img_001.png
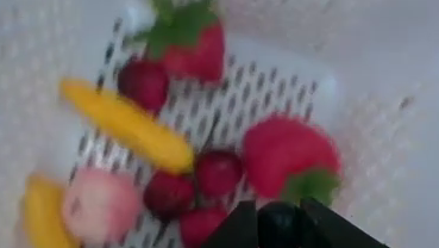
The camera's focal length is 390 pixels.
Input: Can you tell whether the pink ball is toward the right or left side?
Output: Left
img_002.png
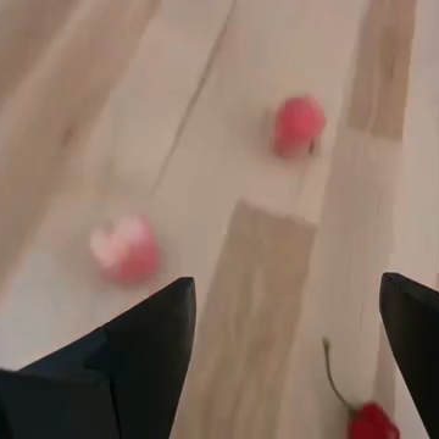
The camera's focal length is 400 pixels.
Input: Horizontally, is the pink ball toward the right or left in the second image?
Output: Left
